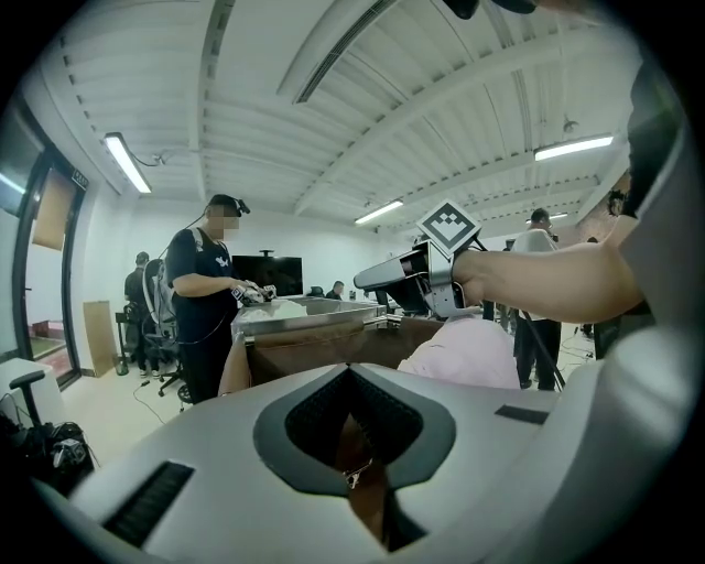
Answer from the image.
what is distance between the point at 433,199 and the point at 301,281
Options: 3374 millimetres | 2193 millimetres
3374 millimetres
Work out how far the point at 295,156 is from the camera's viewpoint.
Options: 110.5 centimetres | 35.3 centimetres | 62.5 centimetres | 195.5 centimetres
195.5 centimetres
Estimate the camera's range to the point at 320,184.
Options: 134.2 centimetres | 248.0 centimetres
248.0 centimetres
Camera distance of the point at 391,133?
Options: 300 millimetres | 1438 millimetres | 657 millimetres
1438 millimetres
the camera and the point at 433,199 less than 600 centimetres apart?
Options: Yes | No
Yes
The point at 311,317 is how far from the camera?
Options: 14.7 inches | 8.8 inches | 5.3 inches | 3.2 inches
14.7 inches
